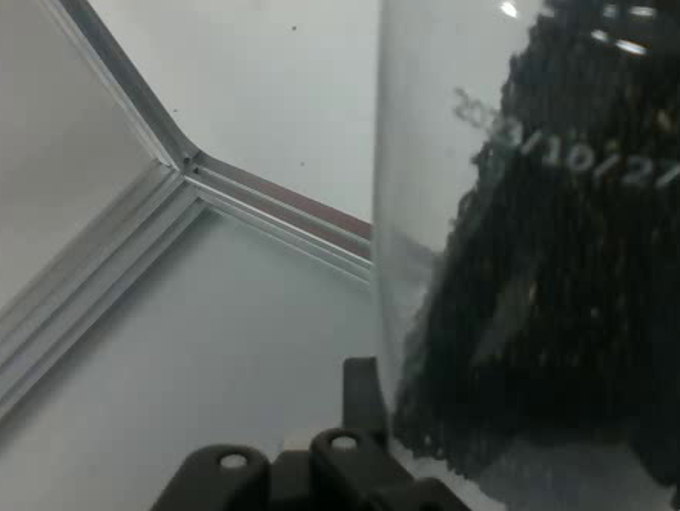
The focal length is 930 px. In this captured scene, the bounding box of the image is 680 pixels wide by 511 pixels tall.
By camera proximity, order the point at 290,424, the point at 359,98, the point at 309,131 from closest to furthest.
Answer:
the point at 359,98
the point at 309,131
the point at 290,424

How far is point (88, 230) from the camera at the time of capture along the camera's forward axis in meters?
1.042

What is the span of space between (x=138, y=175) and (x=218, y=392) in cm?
30.8

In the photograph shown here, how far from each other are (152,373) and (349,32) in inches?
21.76

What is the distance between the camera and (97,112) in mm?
1327

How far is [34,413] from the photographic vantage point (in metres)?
0.959

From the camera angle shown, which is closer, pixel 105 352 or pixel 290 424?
pixel 290 424

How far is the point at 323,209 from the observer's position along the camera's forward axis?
910 mm

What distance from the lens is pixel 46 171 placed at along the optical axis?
1278mm

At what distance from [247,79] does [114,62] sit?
38.8cm

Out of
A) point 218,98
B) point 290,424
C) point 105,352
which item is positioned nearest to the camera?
point 218,98

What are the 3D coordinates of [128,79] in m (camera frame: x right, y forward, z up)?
(-0.219, 0.963, 0.183)

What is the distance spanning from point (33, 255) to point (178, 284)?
0.266 meters

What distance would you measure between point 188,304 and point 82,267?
0.129 m

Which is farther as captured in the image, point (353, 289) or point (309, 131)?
point (353, 289)

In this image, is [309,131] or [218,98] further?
[218,98]

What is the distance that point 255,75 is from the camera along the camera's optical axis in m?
0.594

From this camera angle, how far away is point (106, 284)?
1.013m

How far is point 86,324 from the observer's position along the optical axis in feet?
3.288

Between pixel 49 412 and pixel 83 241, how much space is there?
0.192m

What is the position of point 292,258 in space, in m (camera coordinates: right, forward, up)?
(-0.049, 0.962, -0.003)

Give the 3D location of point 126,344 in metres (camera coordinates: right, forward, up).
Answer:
(-0.222, 0.978, -0.093)

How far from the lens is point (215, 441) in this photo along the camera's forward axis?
847 mm
